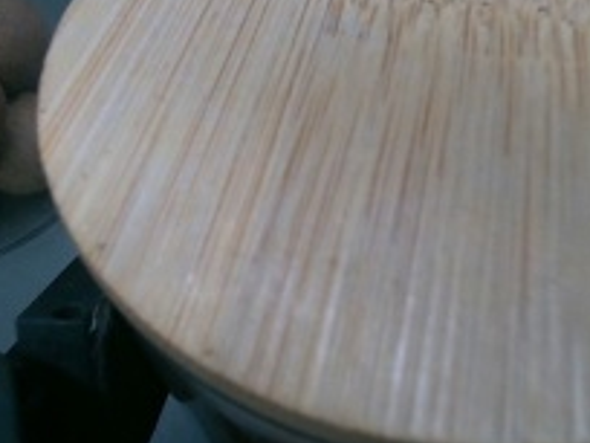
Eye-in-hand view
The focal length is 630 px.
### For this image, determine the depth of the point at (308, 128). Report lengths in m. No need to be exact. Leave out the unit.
0.04

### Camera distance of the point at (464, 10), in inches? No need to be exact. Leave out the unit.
2

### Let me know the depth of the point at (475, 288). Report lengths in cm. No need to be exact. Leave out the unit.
4

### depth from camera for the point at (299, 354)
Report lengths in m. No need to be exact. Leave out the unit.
0.03

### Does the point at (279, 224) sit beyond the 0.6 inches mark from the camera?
Yes

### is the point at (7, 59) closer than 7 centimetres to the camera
No

